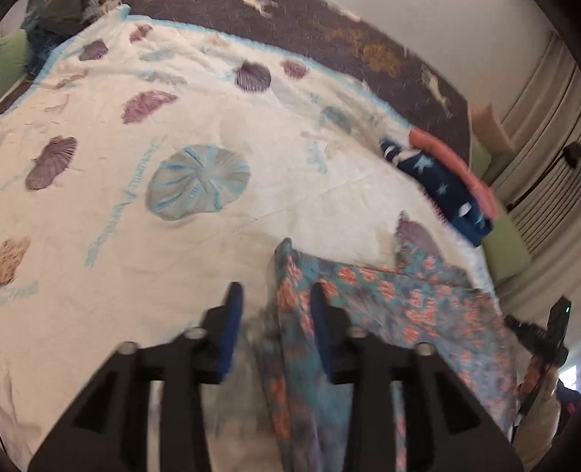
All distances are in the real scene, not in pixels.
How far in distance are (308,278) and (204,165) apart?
15.2 cm

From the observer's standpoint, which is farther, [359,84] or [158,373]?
[359,84]

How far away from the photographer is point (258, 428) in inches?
3.72

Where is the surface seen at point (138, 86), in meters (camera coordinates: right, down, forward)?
(-0.285, -0.286, 0.302)

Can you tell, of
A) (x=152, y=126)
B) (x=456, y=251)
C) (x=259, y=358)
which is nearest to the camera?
(x=259, y=358)

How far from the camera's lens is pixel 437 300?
214 mm

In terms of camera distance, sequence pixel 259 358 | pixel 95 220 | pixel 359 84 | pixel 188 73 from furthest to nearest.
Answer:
pixel 359 84 → pixel 188 73 → pixel 95 220 → pixel 259 358

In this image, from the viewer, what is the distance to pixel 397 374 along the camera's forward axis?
0.063m

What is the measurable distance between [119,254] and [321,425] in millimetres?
182

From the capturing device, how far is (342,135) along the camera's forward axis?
54.5cm

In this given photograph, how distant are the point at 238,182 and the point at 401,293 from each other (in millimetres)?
182

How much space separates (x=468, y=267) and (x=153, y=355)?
18.32 inches

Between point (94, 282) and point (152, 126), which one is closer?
point (94, 282)

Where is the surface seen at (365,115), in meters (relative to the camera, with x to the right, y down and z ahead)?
(0.234, -0.368, 0.617)

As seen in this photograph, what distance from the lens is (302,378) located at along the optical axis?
0.106 metres

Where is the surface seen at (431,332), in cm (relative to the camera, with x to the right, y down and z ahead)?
(13.8, 9.3, 18.0)

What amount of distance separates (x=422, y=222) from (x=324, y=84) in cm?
49.9

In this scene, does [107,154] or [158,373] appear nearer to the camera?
[158,373]

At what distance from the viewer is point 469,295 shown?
0.860 feet

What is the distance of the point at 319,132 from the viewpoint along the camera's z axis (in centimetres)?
35.4

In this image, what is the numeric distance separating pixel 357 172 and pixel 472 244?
37.2 centimetres

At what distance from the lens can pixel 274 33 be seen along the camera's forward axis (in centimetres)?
58.2

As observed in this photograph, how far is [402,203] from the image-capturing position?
0.325 m
